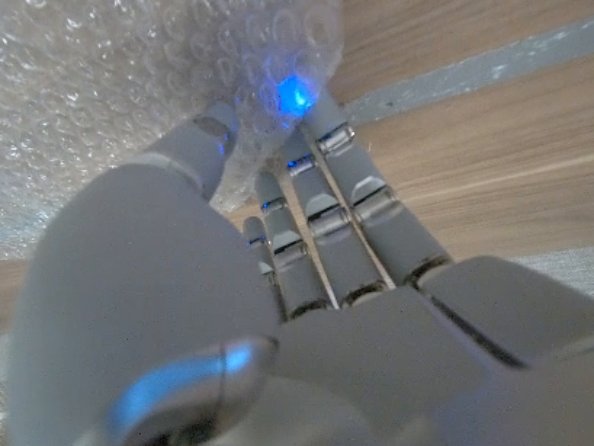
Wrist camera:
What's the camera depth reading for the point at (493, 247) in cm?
33.1 cm

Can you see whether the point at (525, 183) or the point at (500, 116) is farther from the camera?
the point at (525, 183)

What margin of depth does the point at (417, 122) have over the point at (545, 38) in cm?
3.1 cm

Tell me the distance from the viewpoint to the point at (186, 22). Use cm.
11.1 cm

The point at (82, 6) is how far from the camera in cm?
10.2 cm

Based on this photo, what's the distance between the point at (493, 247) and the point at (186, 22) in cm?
32.2 cm

